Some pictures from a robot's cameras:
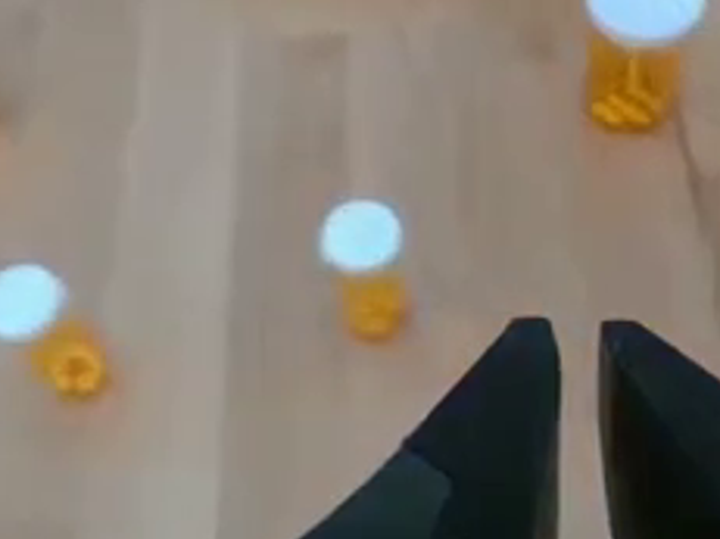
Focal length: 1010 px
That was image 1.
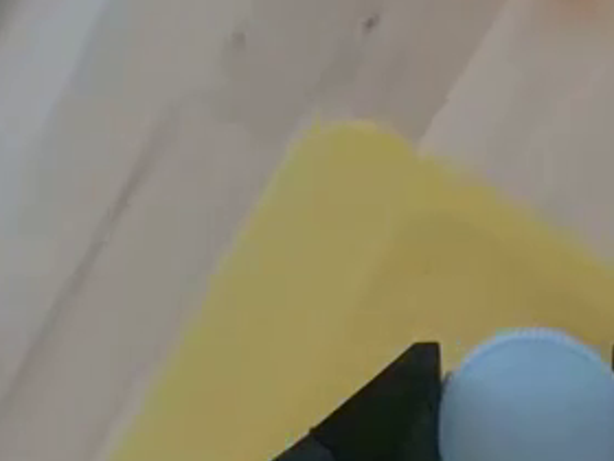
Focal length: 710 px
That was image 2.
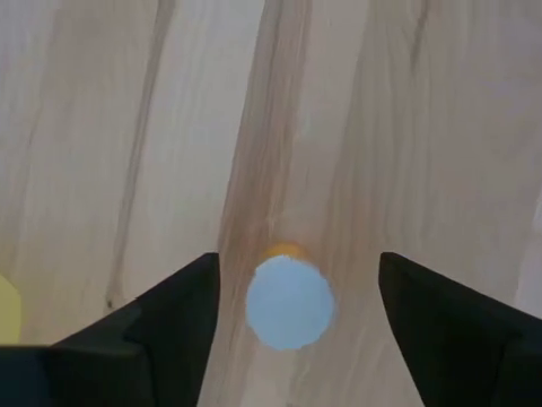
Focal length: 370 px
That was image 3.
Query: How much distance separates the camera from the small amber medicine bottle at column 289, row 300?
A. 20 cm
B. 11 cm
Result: B
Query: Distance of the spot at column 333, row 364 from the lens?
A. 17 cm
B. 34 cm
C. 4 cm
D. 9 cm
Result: A
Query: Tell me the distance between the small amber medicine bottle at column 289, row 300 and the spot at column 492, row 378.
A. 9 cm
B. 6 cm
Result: B
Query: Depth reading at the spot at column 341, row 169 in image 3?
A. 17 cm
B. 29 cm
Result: A
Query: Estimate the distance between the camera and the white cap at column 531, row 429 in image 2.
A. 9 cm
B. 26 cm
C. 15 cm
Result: A
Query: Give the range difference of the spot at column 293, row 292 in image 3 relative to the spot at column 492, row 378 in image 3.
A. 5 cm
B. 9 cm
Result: A
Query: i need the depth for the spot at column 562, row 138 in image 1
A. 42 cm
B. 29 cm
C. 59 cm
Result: A
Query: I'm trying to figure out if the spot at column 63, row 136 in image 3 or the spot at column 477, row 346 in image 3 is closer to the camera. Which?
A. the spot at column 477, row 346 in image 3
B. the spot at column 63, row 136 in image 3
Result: A
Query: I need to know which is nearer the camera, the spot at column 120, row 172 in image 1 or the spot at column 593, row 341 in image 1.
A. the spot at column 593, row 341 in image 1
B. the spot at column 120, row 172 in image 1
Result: A
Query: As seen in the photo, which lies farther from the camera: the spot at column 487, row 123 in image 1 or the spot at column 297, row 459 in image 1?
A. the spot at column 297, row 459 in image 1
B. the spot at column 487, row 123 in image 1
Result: B
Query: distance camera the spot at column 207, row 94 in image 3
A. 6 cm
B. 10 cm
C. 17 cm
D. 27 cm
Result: C
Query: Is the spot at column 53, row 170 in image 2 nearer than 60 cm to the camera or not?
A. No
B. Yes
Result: B
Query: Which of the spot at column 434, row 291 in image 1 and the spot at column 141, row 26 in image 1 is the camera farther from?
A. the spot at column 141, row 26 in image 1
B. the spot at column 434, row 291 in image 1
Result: A
